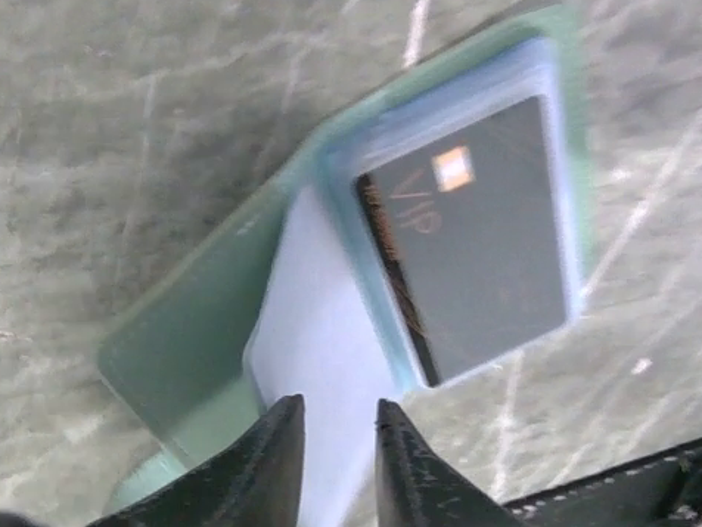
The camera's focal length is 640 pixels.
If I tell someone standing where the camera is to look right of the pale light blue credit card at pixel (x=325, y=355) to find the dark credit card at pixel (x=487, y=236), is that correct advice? Yes
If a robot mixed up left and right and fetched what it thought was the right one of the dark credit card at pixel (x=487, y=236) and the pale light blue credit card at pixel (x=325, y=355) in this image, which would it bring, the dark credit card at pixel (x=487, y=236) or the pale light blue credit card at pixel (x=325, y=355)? The pale light blue credit card
